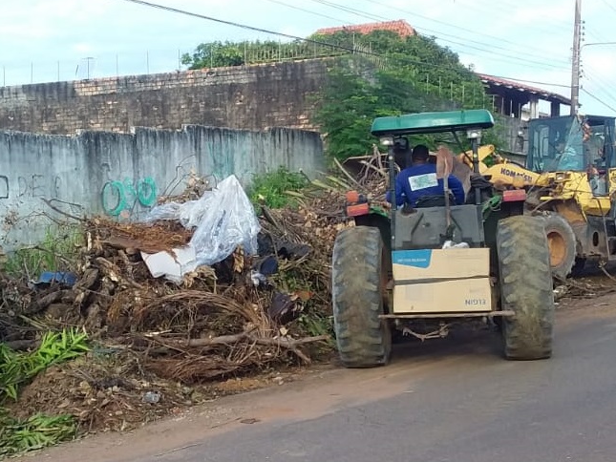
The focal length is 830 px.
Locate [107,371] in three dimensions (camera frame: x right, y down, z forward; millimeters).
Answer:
(-1816, 1275, 7524)

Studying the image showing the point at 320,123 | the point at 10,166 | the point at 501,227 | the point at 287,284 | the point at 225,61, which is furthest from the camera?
the point at 225,61

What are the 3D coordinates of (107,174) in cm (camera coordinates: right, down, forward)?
(-344, -98, 1421)

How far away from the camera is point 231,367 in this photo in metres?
8.43

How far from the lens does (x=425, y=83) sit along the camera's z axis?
22.2 metres

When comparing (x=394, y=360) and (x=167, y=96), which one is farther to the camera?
(x=167, y=96)

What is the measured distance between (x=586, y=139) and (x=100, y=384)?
10662 millimetres

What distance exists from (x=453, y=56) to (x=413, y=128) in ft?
73.2

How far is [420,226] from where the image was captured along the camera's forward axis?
8.54 meters

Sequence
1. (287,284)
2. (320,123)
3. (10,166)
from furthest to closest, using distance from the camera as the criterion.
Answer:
(320,123)
(10,166)
(287,284)

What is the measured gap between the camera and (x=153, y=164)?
15.1m

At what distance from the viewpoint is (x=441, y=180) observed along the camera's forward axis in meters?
8.57

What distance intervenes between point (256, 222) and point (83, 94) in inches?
558

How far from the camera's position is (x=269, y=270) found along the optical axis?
990 cm

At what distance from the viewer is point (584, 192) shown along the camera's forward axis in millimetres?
14315

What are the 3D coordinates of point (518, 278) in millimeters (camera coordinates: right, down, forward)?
(2029, 456, 7951)

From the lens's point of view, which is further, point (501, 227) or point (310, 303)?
point (310, 303)

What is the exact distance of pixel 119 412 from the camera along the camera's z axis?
23.1 ft

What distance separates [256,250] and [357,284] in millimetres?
2284

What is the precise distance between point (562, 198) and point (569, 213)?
0.38m

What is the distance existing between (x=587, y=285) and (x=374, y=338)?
23.3ft

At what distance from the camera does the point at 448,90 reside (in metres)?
23.4

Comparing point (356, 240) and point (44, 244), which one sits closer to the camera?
point (356, 240)
